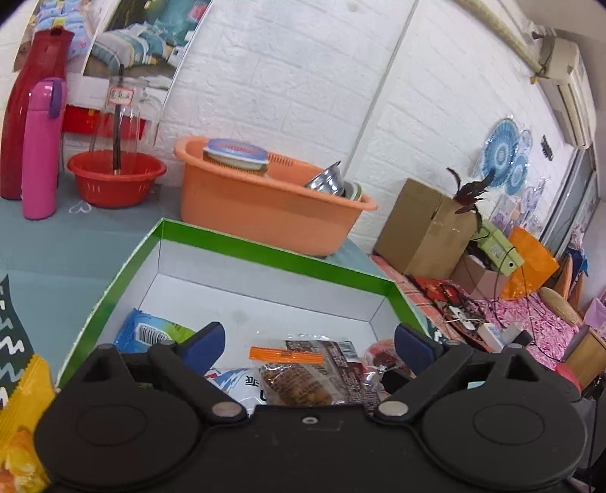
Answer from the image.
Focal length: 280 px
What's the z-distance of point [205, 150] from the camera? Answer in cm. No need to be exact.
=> 38
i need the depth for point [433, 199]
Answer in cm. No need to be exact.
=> 68
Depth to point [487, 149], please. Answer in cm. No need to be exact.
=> 83
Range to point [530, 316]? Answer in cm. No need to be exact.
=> 94
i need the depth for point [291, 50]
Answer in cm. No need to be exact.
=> 46
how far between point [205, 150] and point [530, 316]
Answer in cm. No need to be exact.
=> 131
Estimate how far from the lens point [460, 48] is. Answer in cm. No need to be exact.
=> 57
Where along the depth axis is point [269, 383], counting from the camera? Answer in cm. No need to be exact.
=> 17
